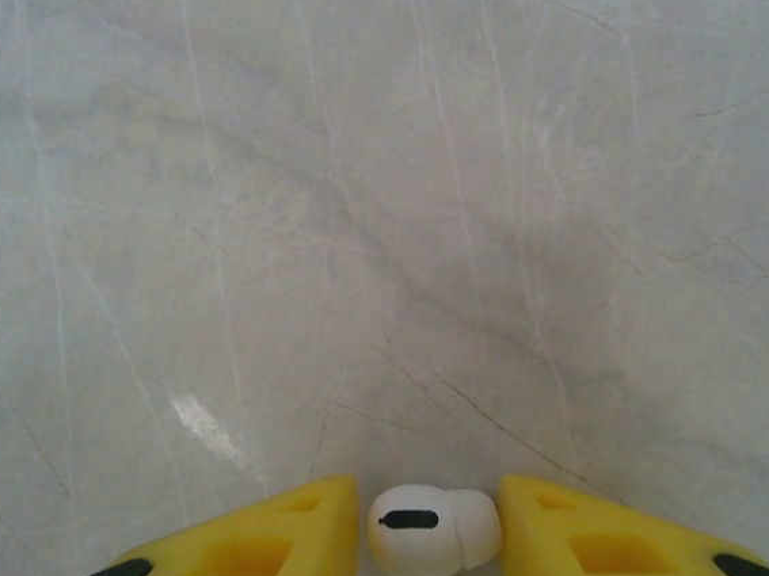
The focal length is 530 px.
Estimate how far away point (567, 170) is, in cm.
8.9
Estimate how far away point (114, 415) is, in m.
0.108
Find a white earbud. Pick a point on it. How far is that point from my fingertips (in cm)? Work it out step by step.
Where the fingertips would meet: at (426, 502), depth ≈ 9.3 cm
White earbud: at (431, 531), depth ≈ 8.4 cm
Ahead = object depth - fingertip depth = 8.4 - 9.3 = -0.9 cm
Right of the fingertips ≈ 0.1 cm
Down from the fingertips ≈ 0.2 cm
Distance = sqrt(ahead^2 + right^2 + down^2) = sqrt((-0.9)^2 + 0.1^2 + 0.2^2) = 0.9 cm
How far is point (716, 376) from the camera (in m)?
0.086
